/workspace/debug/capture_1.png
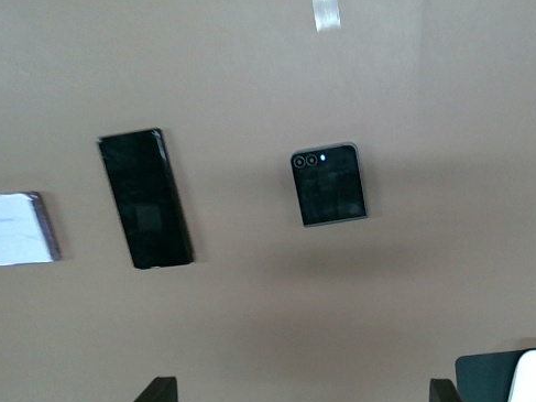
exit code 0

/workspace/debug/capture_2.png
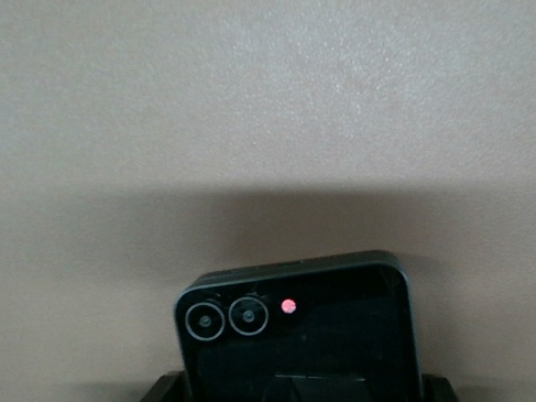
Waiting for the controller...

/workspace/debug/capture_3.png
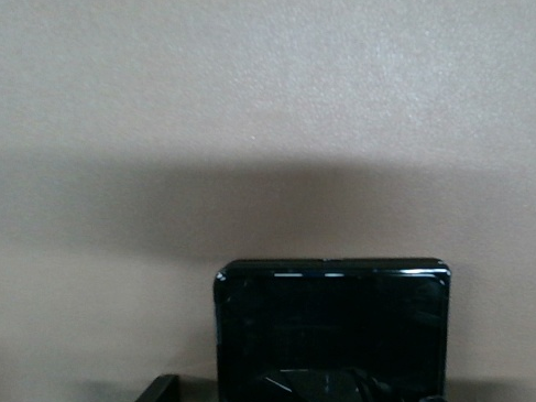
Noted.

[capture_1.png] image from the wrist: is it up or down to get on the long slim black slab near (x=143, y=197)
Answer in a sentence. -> For the fingers to point right at the long slim black slab near (x=143, y=197), the wrist-cam view says move up.
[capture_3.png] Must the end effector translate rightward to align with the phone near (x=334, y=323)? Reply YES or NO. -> YES
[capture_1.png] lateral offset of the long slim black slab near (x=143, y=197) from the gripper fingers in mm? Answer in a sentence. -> The side offset from the fingertips to the long slim black slab near (x=143, y=197) works out to 202 millimeters left.
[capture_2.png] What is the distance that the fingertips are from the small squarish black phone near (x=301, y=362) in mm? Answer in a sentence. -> The Euclidean distance from the gripper fingertips to the small squarish black phone near (x=301, y=362) is 43 millimeters.
